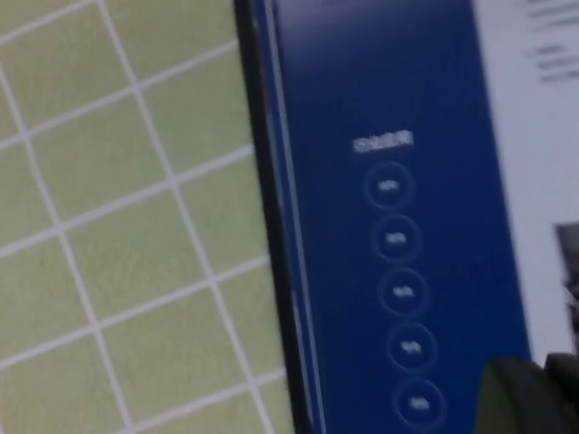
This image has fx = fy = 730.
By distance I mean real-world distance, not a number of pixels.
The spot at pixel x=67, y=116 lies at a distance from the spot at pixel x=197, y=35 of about 6.3 cm.
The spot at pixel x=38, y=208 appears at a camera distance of 29.3 cm.
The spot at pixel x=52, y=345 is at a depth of 28.5 cm.
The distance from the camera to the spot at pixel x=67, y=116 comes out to 29.8 cm.
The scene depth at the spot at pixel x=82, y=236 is 29.0 cm.
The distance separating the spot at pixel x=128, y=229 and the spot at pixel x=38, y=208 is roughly 3.9 cm.
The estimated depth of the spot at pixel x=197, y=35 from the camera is 29.7 cm.
